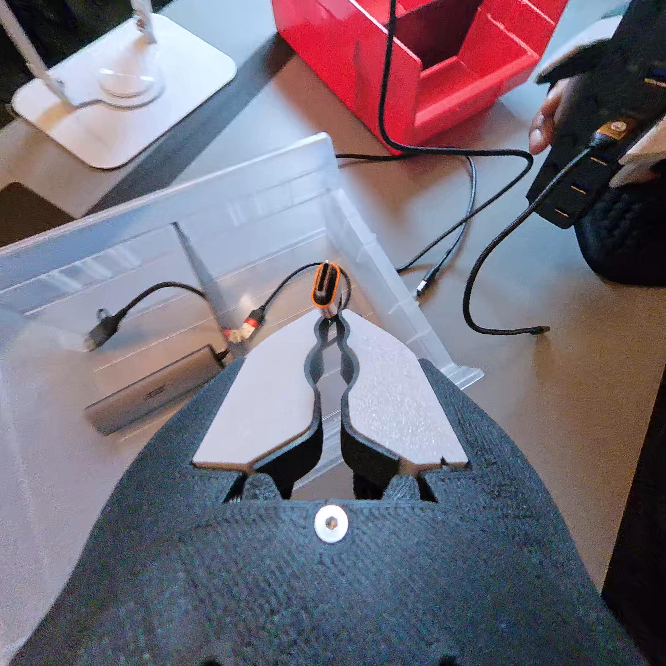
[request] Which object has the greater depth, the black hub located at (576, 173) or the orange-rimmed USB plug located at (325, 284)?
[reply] black hub
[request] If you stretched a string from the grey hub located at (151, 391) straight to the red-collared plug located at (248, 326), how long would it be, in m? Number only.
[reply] 0.097
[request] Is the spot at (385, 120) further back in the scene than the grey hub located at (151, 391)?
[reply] Yes.
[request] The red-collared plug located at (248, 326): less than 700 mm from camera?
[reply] Yes.
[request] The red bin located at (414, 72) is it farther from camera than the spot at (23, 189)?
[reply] No.
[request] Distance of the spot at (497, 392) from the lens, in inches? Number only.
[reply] 10.8
